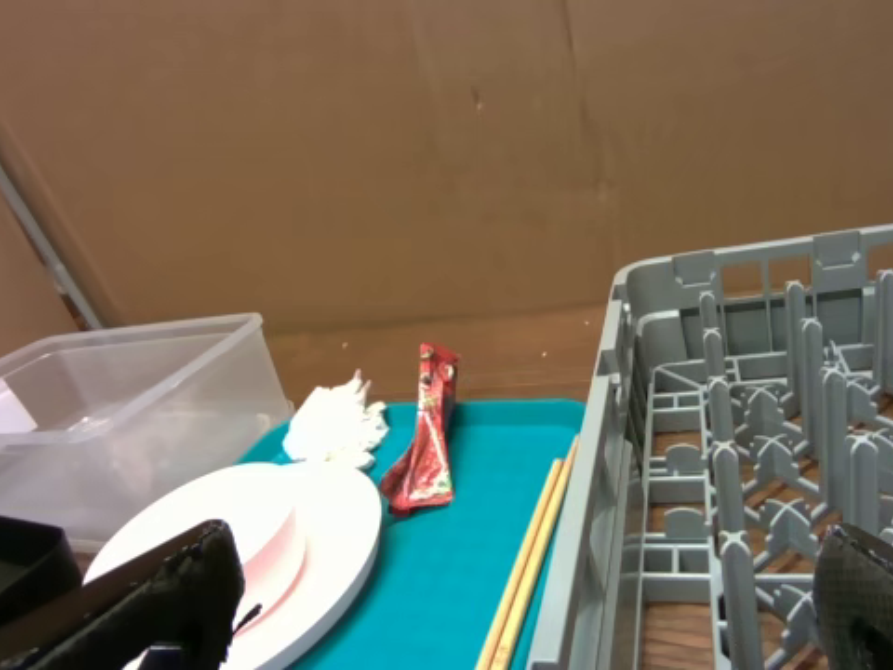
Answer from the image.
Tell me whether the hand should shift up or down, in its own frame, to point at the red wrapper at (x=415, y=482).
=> down
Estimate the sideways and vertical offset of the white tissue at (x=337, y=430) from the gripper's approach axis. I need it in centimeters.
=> 15.2 cm left; 20.0 cm down
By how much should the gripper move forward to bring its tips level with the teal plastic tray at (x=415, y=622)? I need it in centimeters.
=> 15.5 cm
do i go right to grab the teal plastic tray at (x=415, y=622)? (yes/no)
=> no
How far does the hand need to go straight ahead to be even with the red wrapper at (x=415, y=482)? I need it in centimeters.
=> 25.6 cm
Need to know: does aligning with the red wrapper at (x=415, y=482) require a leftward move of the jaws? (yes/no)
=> yes
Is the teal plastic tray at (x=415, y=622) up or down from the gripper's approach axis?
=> down
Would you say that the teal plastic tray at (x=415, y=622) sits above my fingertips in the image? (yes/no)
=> no
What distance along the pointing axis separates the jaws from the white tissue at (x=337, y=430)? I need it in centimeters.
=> 33.2 cm
